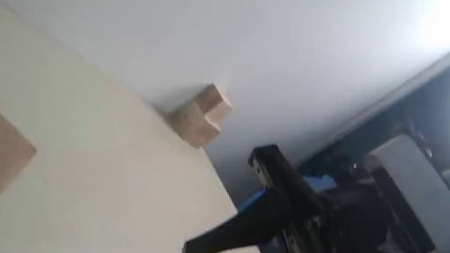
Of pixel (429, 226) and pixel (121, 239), pixel (121, 239) is lower.
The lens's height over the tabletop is 27.9 centimeters.
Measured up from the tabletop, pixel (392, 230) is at 27.6 centimeters.
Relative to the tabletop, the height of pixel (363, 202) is 27.2 centimeters.
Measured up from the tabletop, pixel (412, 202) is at 29.3 centimeters.
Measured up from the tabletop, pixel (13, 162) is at 10.9 centimeters.
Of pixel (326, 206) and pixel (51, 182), pixel (51, 182) is lower.
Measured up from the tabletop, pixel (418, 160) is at 30.9 centimeters.
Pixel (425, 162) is 31.1 centimeters above the tabletop.
